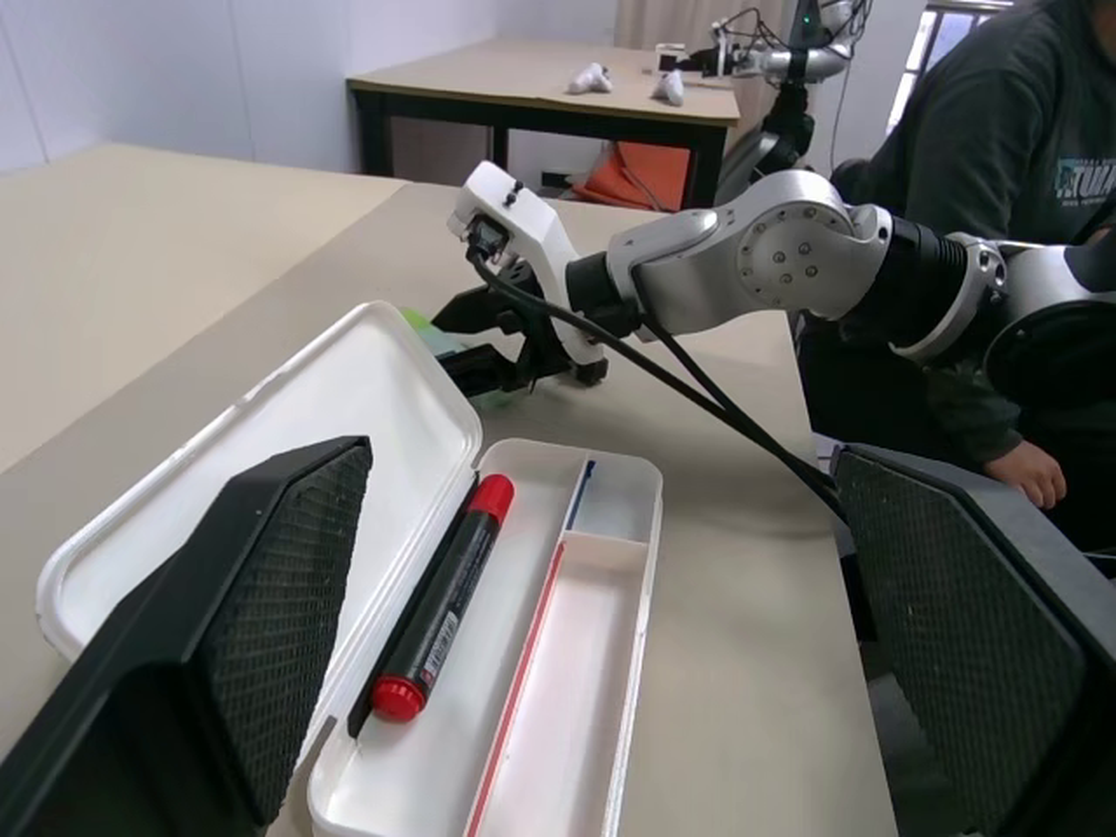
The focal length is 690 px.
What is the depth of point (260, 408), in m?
0.24
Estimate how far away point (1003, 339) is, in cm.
31.4
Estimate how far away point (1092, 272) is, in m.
0.30
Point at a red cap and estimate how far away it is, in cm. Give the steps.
Pixel: (396, 698)
Edge pixels: (372, 699), (424, 699)
Span in the image = 424 - 372 = 52 px
Actual span ~ 1.7 cm
Depth = focal length * actual span / span in the image = 690 * 1.7 / 52 = 22.6 cm
